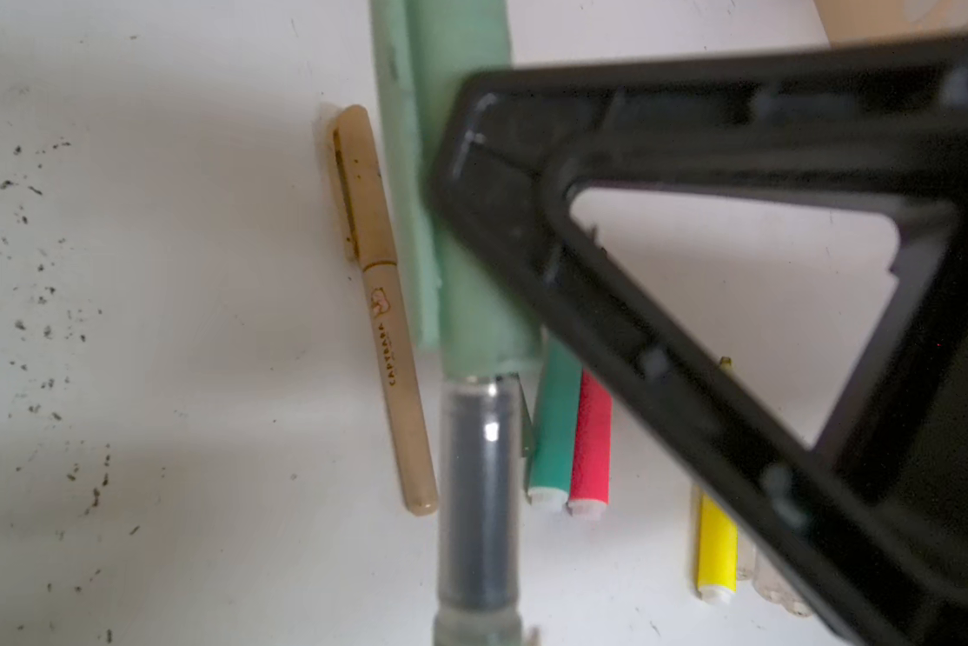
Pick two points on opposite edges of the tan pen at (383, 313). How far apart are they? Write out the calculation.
Physical size: about 13.4 cm
Endpoints: (346, 108), (420, 515)
Size in the image = sqrt((420 - 346)^2 + (515 - 108)^2) = 414 px
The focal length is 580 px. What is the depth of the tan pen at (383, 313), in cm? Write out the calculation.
Distance from the camera = focal length * physical size / size in the image = 580 * 13.4 / 414 = 18.8 cm
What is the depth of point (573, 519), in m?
0.229
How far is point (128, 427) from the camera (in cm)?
14.9
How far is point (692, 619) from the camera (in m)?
0.253
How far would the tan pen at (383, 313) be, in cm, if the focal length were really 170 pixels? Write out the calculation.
Distance from the camera = focal length * physical size / size in the image = 170 * 13.4 / 414 = 5.5 cm
